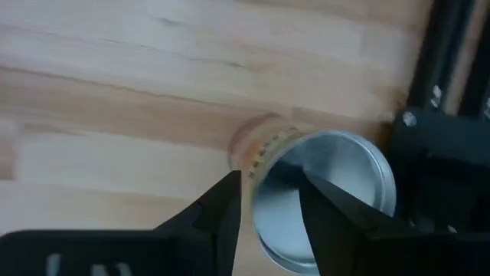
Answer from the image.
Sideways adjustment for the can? Something like 0.4 inches right.
